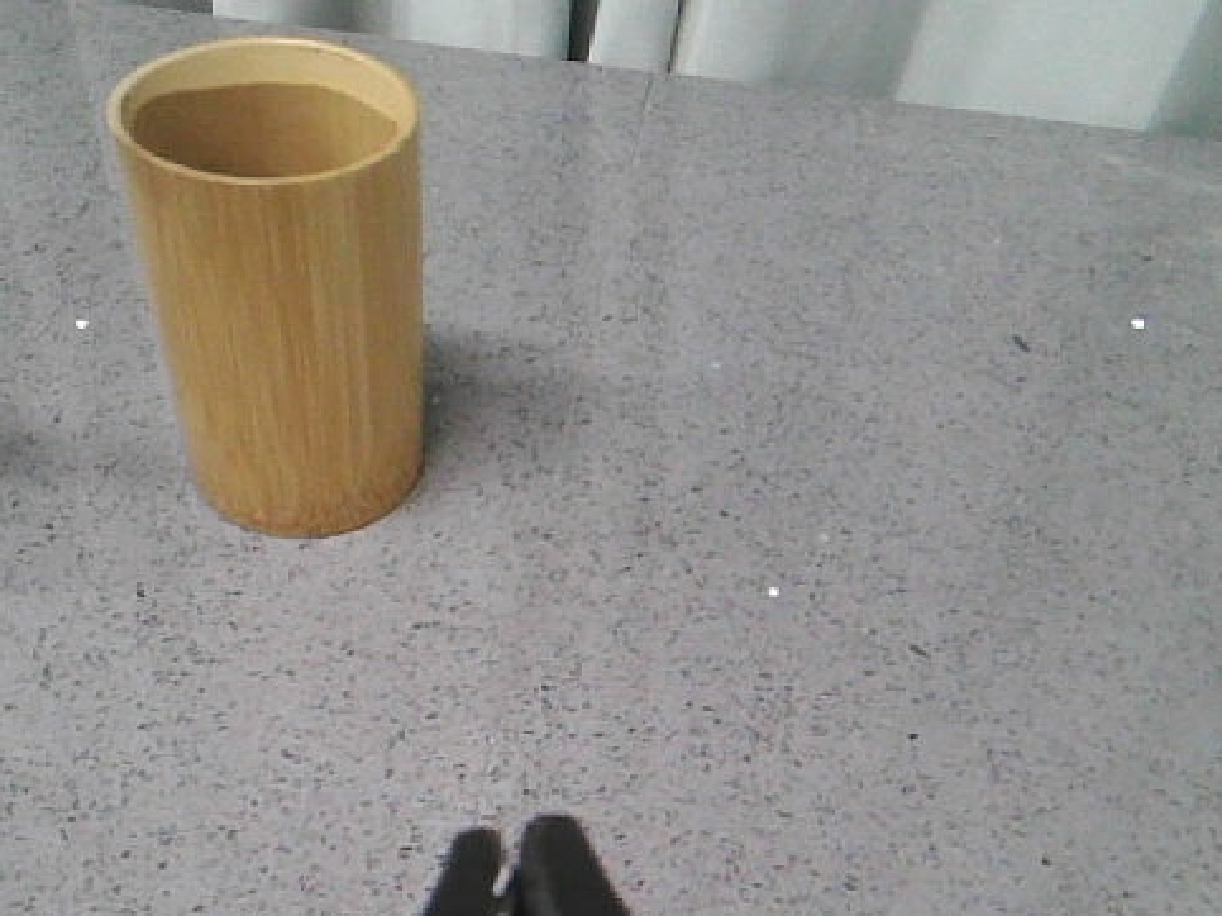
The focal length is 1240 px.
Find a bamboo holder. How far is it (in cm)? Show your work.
Location: (271, 150)
Edges: (158, 316), (418, 252)
Span in pixels = sqrt((418 - 158)^2 + (316 - 252)^2) = 268 px
True span: about 7.5 cm
Distance = focal length * true span / span in pixels = 1240 * 7.5 / 268 = 34.7 cm
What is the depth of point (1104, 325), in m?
0.51
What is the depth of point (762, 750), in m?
0.36
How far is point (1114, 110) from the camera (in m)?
0.62
